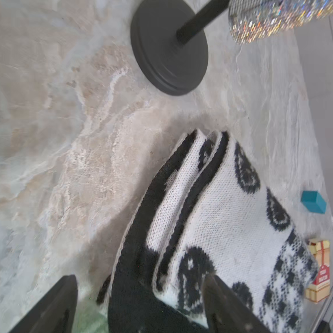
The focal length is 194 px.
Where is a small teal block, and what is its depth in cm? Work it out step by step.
Position in the image: (313, 201)
Opposite edges: (312, 212), (315, 191)
Span in pixels = √((315 − 312)² + (212 − 191)²) = 21 px
Real span ≈ 4.5 cm
Depth = focal length × real span ÷ span in pixels = 194 × 4.5 ÷ 21 = 41.6 cm
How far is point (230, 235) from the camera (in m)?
0.230
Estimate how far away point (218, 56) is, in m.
0.293
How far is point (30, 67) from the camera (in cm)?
16.8
